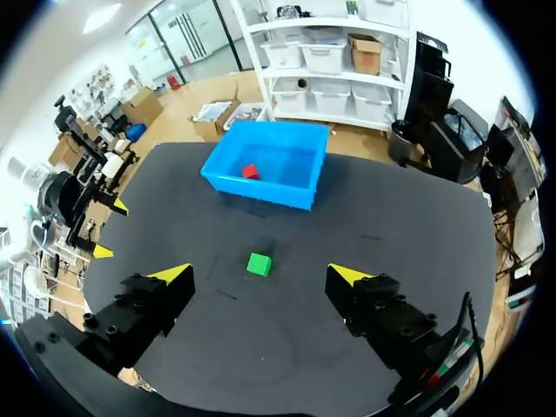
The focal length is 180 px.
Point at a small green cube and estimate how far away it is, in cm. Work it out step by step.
Location: (259, 264)
Edges: (248, 261), (269, 267)
Span in the image = √((269 - 248)² + (267 - 261)²) = 22 px
Physical span ≈ 3.4 cm
Depth = focal length · physical span / span in the image = 180 · 3.4 / 22 = 27.8 cm
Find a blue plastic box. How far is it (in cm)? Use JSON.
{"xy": [287, 151], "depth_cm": 41.5}
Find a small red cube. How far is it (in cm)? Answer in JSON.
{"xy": [249, 173], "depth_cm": 36.9}
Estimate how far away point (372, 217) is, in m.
0.294
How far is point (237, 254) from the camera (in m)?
0.322
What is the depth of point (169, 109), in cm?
254.1
